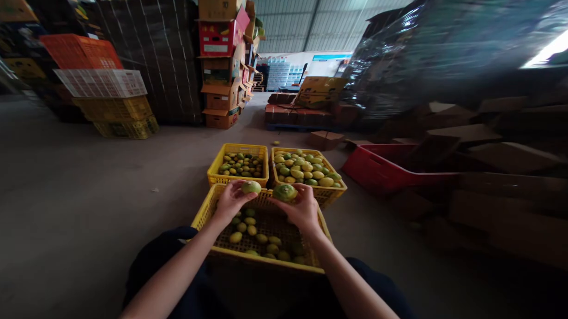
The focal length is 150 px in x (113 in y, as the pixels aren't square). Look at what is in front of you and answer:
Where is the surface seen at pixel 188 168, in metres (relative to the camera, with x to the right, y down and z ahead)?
(-0.755, 0.107, 1.031)

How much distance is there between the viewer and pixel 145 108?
1302mm

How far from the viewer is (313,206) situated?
0.352m

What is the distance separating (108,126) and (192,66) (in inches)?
53.01

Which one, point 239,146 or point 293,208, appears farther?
point 239,146

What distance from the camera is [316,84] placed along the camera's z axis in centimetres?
223.6

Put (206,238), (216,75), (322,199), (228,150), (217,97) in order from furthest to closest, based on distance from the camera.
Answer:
(217,97)
(216,75)
(228,150)
(322,199)
(206,238)

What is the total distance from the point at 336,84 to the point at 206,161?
223.7cm

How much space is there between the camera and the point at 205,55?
4.196ft

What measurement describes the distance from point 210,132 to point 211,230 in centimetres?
177.1

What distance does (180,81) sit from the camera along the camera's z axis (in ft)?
4.589

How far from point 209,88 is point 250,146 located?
1186 millimetres

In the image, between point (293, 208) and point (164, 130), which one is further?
point (164, 130)

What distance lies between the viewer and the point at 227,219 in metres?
0.302

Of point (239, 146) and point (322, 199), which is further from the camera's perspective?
point (239, 146)

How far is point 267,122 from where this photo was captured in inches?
81.91

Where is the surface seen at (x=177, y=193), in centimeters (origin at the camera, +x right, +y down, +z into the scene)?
(-71.2, 32.0, 85.0)

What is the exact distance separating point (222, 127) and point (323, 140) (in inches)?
48.99

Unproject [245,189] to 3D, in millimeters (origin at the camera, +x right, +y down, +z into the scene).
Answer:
(-88, 96, 342)

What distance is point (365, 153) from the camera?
1.405 m

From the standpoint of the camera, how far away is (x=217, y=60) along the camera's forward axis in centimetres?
137.4

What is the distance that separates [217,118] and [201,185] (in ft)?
4.032

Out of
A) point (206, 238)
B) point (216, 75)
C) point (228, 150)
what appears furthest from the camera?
point (216, 75)
